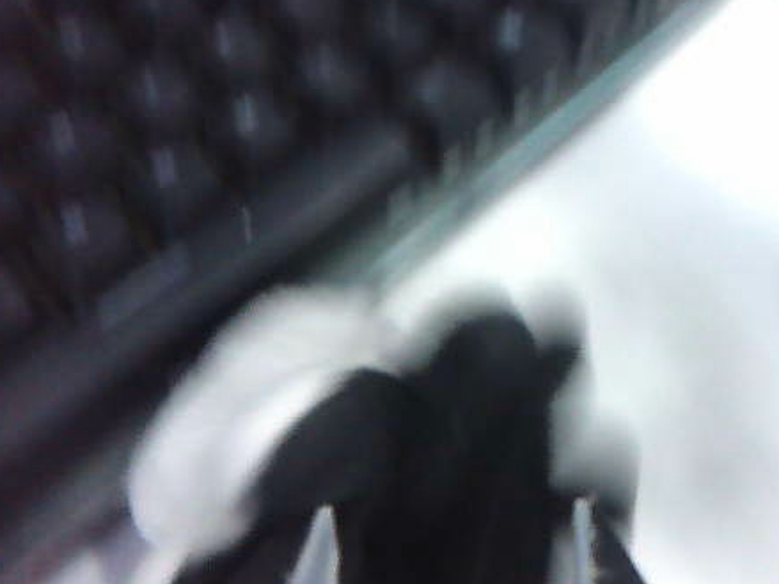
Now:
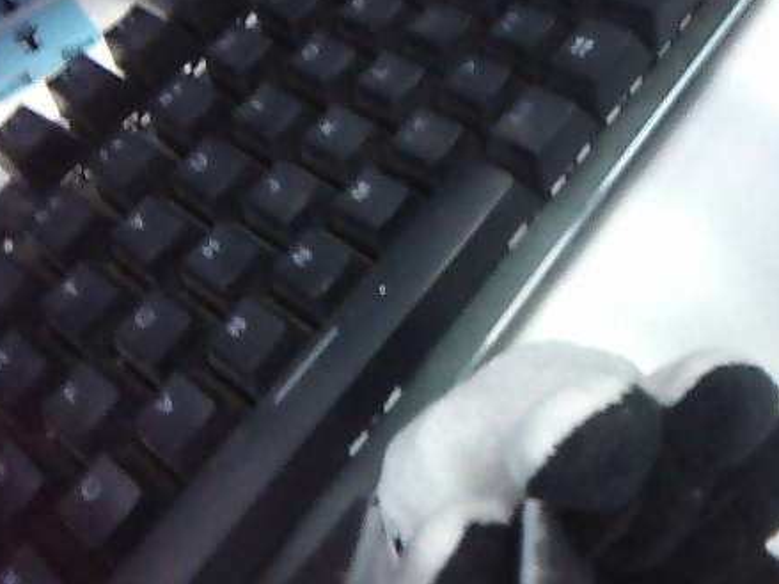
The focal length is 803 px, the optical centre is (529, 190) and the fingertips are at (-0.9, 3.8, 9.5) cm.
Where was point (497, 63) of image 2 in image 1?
[421, 13]
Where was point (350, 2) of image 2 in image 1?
out of view
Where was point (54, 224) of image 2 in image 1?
out of view
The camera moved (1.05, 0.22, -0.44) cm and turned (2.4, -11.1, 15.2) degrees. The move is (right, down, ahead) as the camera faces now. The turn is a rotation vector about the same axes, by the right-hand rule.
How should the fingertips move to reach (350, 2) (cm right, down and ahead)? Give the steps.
Same point in image 1: out of view, so can't triangulate
Estimated depth ≈ 20.8 cm
Right of the camera = (x − centre x) × depth ÷ focal length = (350 − 529) × 20.8 ÷ 803 = -4.6 cm
Down from the camera = (y − centre y) × depth ÷ focal length = (2 − 190) × 20.8 ÷ 803 = -4.9 cm
From the fingertips = (right, down, depth) − fingertips = (-4.6, -4.9, 20.8) − (-0.9, 3.8, 9.5) = (-3.7, -8.7, 11.3) cm
Would the fingertips close on that exact spot? no
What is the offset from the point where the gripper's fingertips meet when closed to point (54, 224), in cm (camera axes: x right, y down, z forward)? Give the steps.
Same point in image 1: out of view, so can't triangulate
Estimated depth ≈ 18.1 cm
Right of the camera = (x − centre x) × depth ÷ focal length = (54 − 529) × 18.1 ÷ 803 = -10.7 cm
Down from the camera = (y − centre y) × depth ÷ focal length = (224 − 190) × 18.1 ÷ 803 = 0.8 cm
From the fingertips = (right, down, depth) − fingertips = (-10.7, 0.8, 18.1) − (-0.9, 3.8, 9.5) = (-9.8, -3.0, 8.6) cm
Would the fingertips close on that exact spot? no
